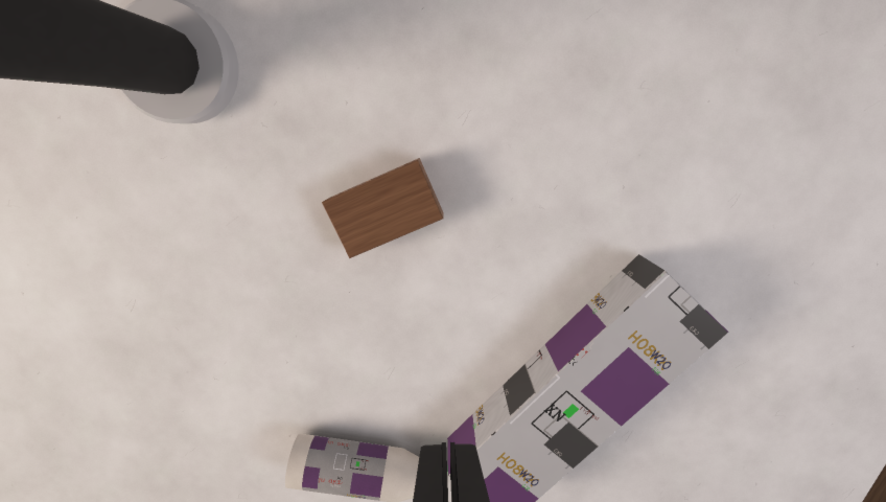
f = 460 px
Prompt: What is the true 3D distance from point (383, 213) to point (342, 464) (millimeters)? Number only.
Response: 226

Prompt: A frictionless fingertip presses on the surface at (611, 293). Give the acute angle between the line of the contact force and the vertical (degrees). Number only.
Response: 90

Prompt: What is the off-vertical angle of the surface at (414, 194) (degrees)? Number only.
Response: 90

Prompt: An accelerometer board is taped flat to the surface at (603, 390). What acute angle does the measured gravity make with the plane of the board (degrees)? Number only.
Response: 90

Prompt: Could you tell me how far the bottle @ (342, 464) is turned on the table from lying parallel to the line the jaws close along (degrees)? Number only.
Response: 10

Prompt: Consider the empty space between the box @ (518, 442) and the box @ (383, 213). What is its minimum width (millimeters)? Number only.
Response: 150

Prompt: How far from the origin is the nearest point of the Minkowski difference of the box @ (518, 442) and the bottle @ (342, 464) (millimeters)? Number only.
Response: 11

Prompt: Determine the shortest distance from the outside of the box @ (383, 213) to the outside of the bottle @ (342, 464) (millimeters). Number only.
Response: 178

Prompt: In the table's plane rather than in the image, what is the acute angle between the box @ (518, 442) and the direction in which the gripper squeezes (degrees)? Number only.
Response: 47

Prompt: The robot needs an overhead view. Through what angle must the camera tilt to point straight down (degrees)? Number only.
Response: 14

